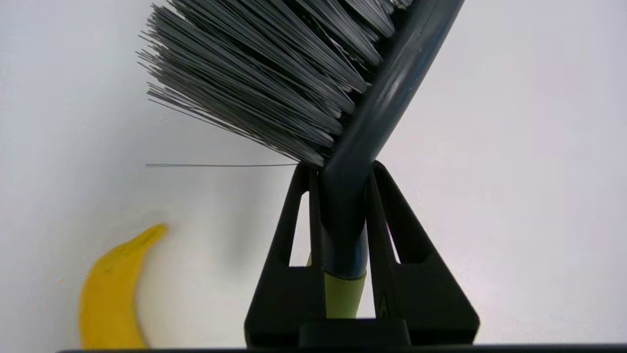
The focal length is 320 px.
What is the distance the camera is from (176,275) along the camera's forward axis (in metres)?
0.274

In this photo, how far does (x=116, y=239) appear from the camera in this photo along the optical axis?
0.276m

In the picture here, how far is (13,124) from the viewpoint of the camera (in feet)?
0.926

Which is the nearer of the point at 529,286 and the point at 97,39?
the point at 529,286

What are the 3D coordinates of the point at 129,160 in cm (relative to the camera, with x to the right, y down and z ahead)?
(-16.6, -1.8, 27.5)

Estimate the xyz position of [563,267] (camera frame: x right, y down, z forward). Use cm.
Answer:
(19.5, 7.0, 25.0)

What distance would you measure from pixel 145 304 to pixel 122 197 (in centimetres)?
9.6

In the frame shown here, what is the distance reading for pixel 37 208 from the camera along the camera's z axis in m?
0.282

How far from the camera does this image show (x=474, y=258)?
0.836 ft

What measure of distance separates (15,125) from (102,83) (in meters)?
0.090

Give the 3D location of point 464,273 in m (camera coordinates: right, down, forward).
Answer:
(0.119, 0.075, 0.256)

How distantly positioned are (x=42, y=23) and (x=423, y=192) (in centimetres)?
36.4

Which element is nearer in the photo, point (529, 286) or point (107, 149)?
point (529, 286)

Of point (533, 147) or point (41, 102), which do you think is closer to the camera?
point (533, 147)

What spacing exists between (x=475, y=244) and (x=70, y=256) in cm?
35.1

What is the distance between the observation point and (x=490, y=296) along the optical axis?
0.254 metres

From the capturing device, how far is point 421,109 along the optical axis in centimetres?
25.5

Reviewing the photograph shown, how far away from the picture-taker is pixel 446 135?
254 mm

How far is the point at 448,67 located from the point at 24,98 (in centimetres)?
37.0

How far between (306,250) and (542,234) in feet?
0.620

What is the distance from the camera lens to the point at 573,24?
0.810ft
